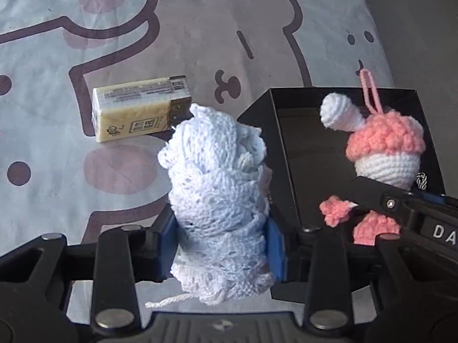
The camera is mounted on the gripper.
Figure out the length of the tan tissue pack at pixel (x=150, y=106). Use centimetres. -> A ruler laid along the tan tissue pack at pixel (x=150, y=106) would read about 7.6 centimetres.
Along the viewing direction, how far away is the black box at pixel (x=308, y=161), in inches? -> The black box at pixel (x=308, y=161) appears at a camera distance of 14.2 inches.
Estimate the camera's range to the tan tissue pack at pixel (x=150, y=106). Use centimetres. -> Relative to the camera, the tan tissue pack at pixel (x=150, y=106) sits at a depth of 26.8 centimetres.
